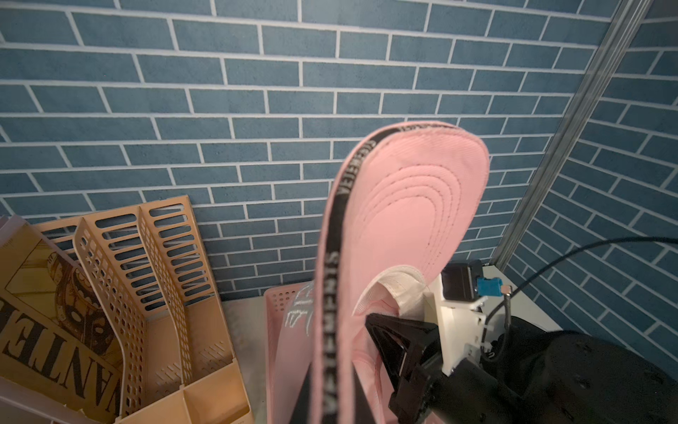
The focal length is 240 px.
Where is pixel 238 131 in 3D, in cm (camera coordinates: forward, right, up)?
(43.2, -17.0, 16.2)

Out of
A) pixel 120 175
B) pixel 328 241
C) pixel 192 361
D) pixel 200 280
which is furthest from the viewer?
pixel 200 280

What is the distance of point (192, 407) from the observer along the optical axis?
0.381 metres

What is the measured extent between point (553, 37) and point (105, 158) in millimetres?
848

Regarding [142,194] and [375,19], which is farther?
[142,194]

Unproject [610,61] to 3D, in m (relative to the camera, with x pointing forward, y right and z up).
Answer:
(0.478, 0.559, 0.312)

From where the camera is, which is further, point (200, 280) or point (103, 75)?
point (200, 280)

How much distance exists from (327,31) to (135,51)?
28.6cm

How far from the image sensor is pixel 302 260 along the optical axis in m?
0.621

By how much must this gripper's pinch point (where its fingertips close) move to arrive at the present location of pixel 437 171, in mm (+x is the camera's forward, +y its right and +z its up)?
(14, 49, 74)

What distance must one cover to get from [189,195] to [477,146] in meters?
0.507

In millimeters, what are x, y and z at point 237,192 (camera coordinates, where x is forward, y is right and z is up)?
(491, -195, 68)

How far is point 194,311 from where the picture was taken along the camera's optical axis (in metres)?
0.579

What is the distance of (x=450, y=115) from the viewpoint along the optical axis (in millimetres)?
498

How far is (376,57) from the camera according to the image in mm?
414

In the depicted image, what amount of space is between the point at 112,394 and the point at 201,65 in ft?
1.639

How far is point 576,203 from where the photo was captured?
56.6 centimetres

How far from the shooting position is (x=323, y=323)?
53mm

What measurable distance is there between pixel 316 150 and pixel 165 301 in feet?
1.249

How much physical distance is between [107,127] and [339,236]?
515 millimetres

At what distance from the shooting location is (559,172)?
1.942 feet

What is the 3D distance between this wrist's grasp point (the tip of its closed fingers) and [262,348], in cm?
49.8

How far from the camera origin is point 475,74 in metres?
0.464

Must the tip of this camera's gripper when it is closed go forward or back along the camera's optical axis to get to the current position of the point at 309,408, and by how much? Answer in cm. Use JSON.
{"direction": "back", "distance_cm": 4.3}

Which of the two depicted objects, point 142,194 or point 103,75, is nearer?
point 103,75

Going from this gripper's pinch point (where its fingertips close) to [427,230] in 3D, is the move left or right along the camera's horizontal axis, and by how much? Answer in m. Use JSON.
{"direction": "right", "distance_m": 0.057}

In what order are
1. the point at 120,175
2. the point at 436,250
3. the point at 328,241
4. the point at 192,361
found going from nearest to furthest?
the point at 328,241 → the point at 436,250 → the point at 120,175 → the point at 192,361
